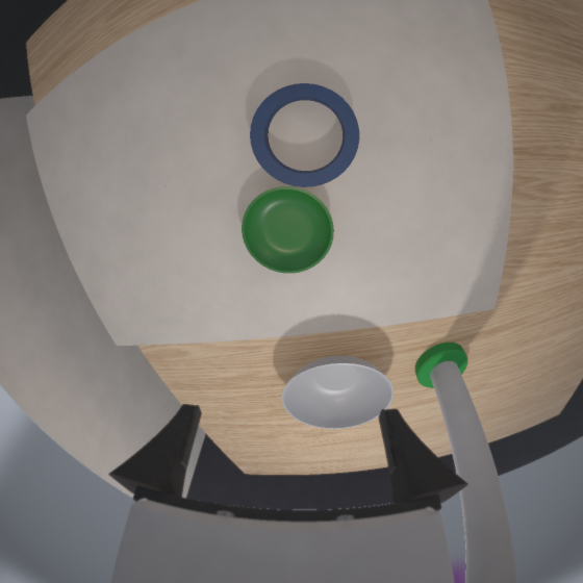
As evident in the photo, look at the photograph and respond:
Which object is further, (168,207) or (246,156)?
(168,207)

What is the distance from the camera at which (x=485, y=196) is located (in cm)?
25.5

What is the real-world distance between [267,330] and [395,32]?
0.403 meters

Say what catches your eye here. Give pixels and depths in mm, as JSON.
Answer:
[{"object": "bowl", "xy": [287, 229], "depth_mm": 300}]

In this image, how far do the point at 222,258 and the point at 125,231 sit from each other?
145mm

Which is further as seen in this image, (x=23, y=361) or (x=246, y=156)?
(x=23, y=361)

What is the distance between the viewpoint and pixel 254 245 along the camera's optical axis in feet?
0.994

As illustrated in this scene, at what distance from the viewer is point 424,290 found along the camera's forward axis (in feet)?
1.080

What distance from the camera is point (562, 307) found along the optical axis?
1.042 feet

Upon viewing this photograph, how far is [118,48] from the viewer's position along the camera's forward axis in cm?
18.8

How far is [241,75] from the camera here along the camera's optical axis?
216mm

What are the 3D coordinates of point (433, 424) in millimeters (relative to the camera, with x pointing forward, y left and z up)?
(493, -308, -288)

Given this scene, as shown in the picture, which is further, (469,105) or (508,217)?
(508,217)

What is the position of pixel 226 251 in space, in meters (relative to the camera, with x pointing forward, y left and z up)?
(0.324, 0.079, 0.048)

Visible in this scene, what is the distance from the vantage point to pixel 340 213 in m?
0.289

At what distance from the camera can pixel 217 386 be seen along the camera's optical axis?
0.466 m

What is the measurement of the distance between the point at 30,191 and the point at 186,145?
0.443m

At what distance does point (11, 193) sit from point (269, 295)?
559 mm
